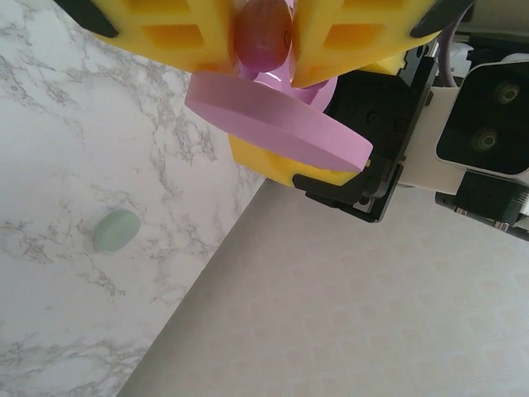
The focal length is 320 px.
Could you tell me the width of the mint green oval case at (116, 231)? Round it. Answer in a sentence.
From the image, the width of the mint green oval case at (116, 231) is estimated at 0.05 m.
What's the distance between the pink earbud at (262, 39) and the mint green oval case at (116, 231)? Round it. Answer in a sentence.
Measured in 3D, the distance from the pink earbud at (262, 39) to the mint green oval case at (116, 231) is 0.40 m.
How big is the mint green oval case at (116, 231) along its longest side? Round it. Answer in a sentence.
Taking its longest dimension, the mint green oval case at (116, 231) measures about 0.06 m.
